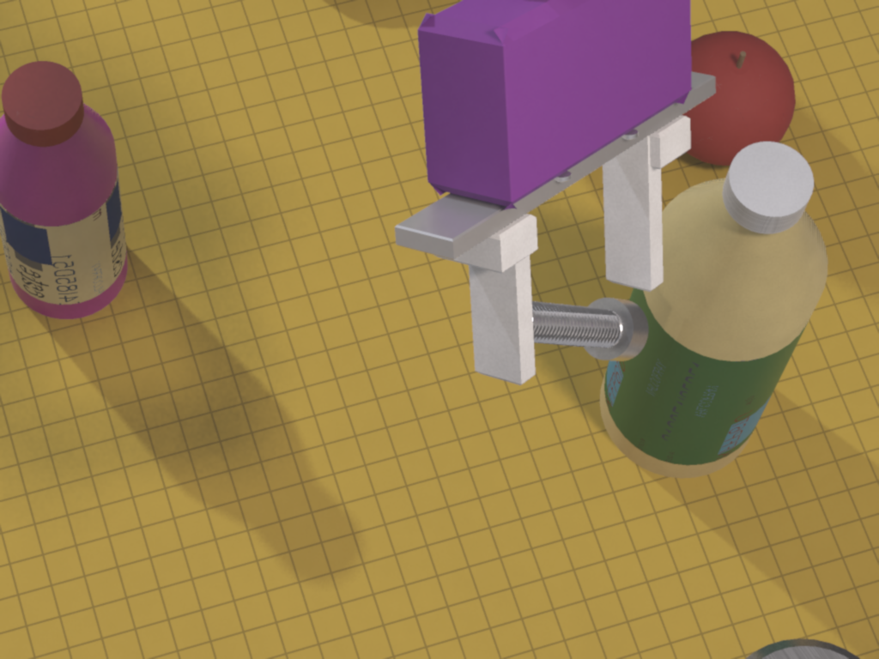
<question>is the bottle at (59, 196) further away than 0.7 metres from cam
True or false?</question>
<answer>true</answer>
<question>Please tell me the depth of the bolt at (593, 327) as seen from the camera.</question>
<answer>0.691 metres</answer>
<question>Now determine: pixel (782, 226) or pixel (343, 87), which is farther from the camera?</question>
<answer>pixel (343, 87)</answer>
